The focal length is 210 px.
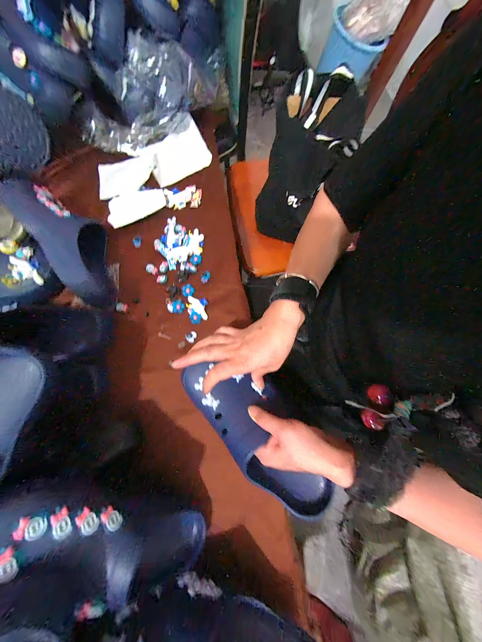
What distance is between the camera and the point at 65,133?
0.495 meters

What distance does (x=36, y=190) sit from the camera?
0.387 m

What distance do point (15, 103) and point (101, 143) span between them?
6.24 inches

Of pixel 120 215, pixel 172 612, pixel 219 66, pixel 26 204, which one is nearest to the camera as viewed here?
pixel 172 612

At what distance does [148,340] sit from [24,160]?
548mm

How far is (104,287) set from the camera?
0.419 metres

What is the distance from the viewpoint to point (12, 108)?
1.491ft

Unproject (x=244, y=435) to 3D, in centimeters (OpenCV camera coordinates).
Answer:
(0.4, 16.1, 29.0)

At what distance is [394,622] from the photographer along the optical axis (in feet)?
1.599

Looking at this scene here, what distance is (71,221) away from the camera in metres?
0.398

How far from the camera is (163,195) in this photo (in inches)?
18.54

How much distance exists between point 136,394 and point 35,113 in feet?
2.194

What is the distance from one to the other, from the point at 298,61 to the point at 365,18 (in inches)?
26.73

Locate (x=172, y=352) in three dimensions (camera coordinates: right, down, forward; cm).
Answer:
(-13.5, 6.2, 40.8)

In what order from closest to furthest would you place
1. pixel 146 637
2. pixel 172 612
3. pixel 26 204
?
pixel 146 637, pixel 172 612, pixel 26 204

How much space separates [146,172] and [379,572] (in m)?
1.185

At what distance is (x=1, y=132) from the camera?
464 millimetres

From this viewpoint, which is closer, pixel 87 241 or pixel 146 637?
pixel 146 637

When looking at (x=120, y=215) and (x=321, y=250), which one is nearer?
(x=321, y=250)

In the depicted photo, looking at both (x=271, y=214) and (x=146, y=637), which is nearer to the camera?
(x=146, y=637)

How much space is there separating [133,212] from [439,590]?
1094 mm

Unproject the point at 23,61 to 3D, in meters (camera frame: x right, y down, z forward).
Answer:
(-0.446, -0.532, 0.423)

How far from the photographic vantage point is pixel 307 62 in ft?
5.135
